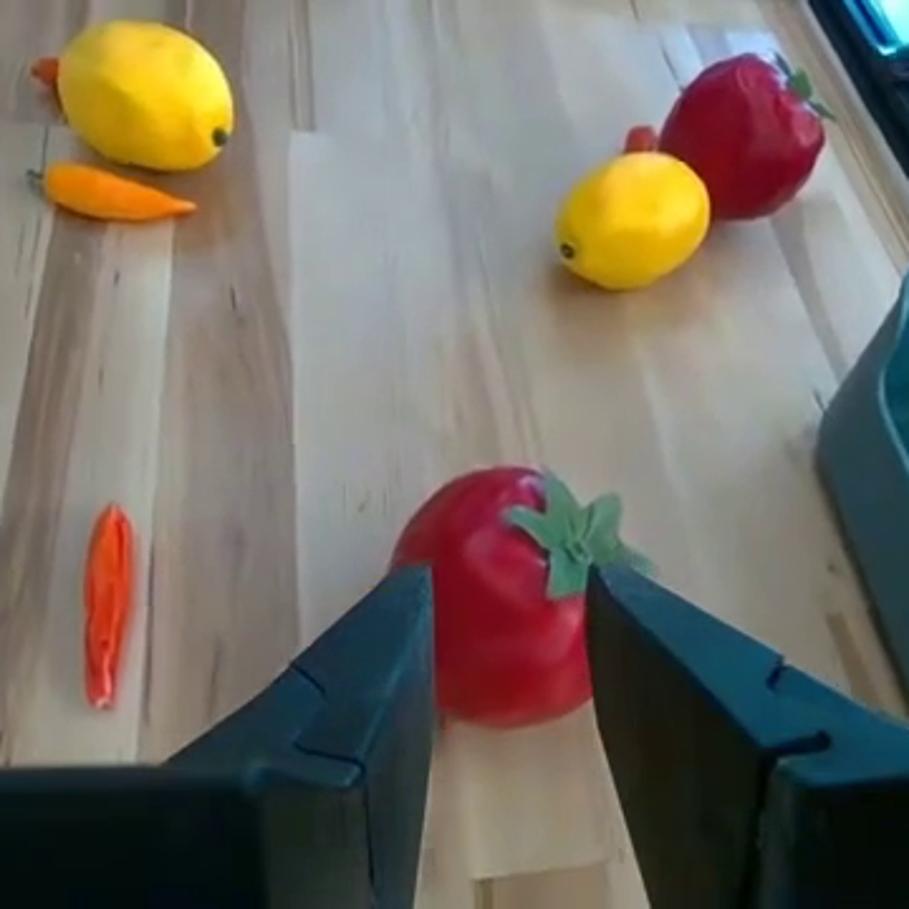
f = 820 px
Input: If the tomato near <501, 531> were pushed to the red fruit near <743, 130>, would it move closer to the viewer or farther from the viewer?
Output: Farther
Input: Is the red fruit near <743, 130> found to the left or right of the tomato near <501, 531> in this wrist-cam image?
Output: Right
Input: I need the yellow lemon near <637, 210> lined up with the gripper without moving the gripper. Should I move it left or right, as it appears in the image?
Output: Left
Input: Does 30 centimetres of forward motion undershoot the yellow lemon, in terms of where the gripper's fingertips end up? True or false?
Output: False
